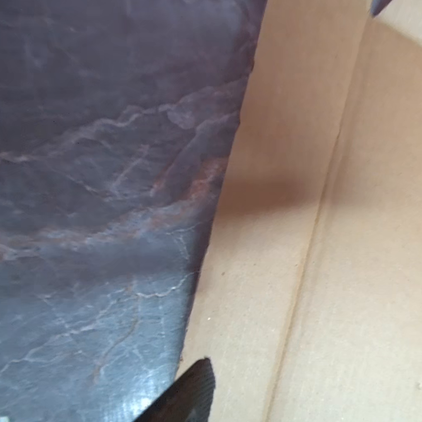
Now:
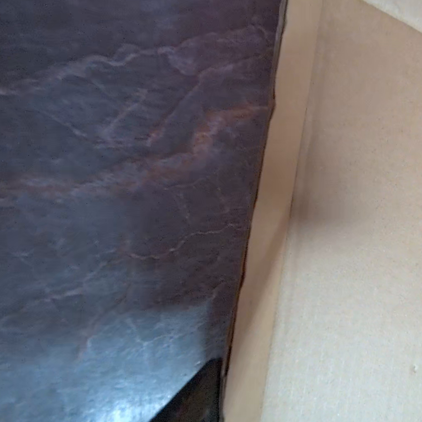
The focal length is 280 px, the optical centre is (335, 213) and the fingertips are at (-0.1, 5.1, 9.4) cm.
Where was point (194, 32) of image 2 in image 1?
[191, 89]
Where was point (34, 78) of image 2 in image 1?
[51, 143]
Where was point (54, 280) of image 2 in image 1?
[72, 317]
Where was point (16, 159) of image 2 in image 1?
[38, 215]
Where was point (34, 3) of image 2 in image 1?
[50, 79]
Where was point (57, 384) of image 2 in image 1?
[76, 406]
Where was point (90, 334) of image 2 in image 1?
[103, 363]
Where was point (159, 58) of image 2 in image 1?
[160, 115]
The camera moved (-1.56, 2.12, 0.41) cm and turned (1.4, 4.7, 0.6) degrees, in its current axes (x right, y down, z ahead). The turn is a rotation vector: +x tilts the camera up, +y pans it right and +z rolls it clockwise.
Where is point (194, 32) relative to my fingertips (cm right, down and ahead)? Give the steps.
In image 1: (191, 89)
Lens distortion: small
With the camera's turn undone = (191, 89) rotated by (-1.4, -4.7, -0.6) degrees = (161, 93)
Disparity in y = 93 − 32 = 61 px
Pixels from centre = 93 − 213 = -120 px
Depth = (focal length × move down − pixels from centre × move ahead) ÷ disparity = (280 × 2.12 − (-120) × 0.41) ÷ 61 = (593.6 − (-49.2)) ÷ 61 = 642.8 ÷ 61 = 10.5 cm
Right of the camera ≈ -5.3 cm
Down from the camera ≈ -6.3 cm
Offset = (right, down, depth) − fingertips = (-5.3, -6.3, 10.5) − (-0.1, 5.1, 9.4) = (-5.2, -11.4, 1.1) cm
Between the fingers? no
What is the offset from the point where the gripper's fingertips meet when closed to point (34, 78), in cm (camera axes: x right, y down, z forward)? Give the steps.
In image 1: (51, 143)
Lens distortion: small
With the camera's turn undone = (51, 143) rotated by (-1.4, -4.7, -0.6) degrees = (1, 147)
Disparity in y = 147 − 78 = 69 px
Pixels from centre = 147 − 213 = -66 px
Depth = (focal length × move down − pixels from centre × move ahead) ÷ disparity = (280 × 2.12 − (-66) × 0.41) ÷ 69 = (593.6 − (-27.06)) ÷ 69 = 620.66 ÷ 69 = 9.0 cm
Right of the camera ≈ -9.7 cm
Down from the camera ≈ -4.1 cm
Offset = (right, down, depth) − fingertips = (-9.7, -4.1, 9.0) − (-0.1, 5.1, 9.4) = (-9.6, -9.2, -0.4) cm
Between the fingers? no
